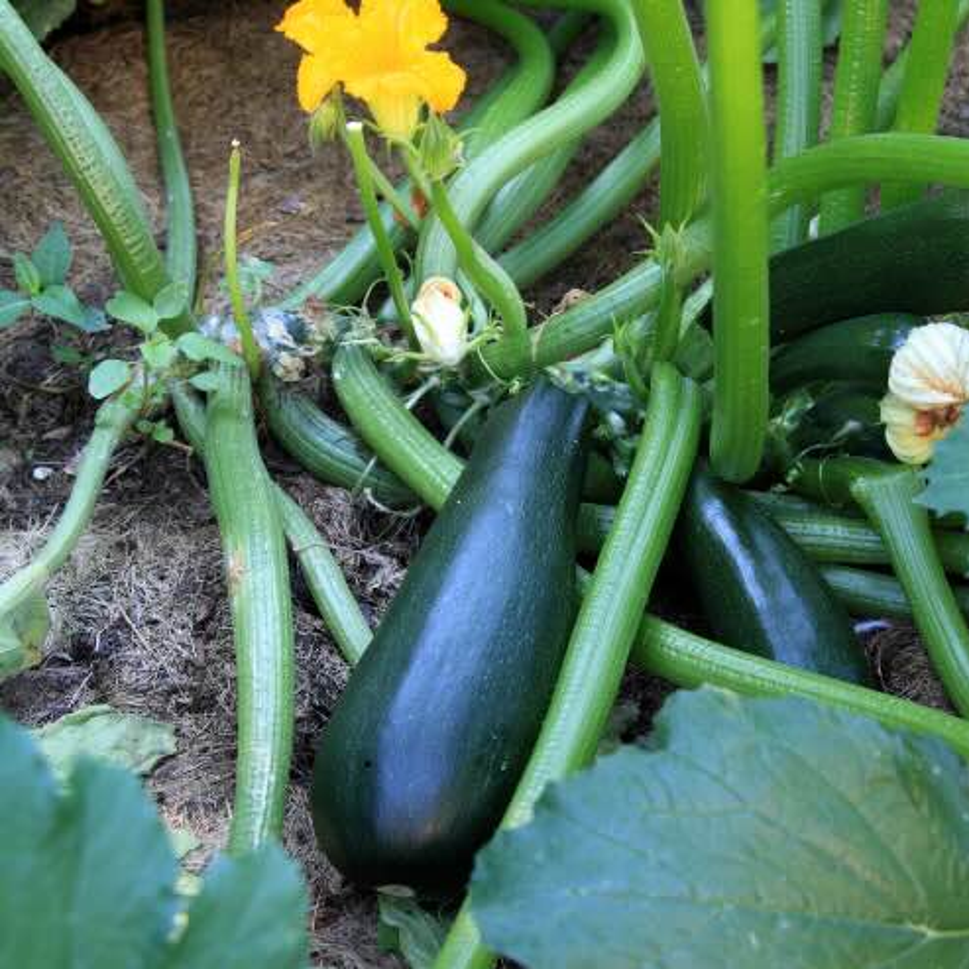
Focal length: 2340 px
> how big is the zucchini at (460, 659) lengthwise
I'd put the zucchini at (460, 659) at 236 mm.
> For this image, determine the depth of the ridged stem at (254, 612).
It's 1102 mm away.
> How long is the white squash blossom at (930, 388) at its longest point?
I'd put the white squash blossom at (930, 388) at 69 mm.
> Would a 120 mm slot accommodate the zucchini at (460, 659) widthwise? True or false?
True
